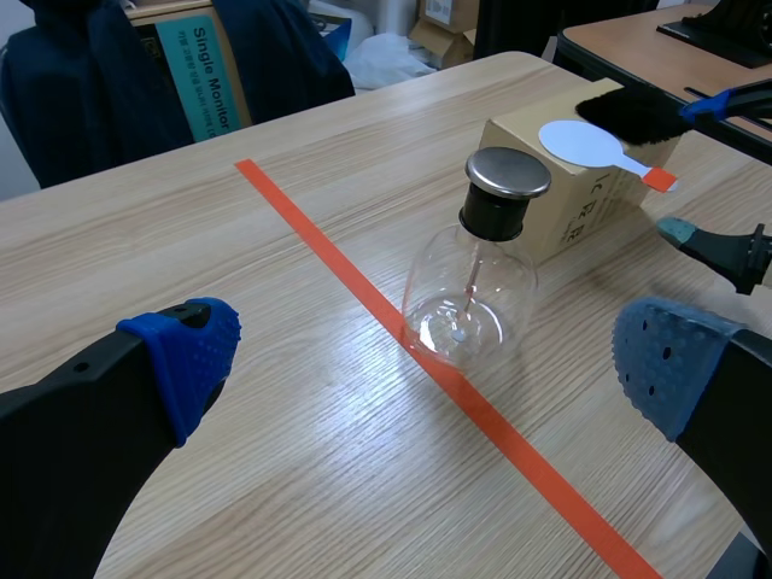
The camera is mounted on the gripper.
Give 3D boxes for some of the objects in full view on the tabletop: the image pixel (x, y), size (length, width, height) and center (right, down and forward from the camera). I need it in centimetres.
clear glass bottle: [469, 293]; [8.1, 5.3, 15.2]; [6.0, -1.1, 32.2] cm

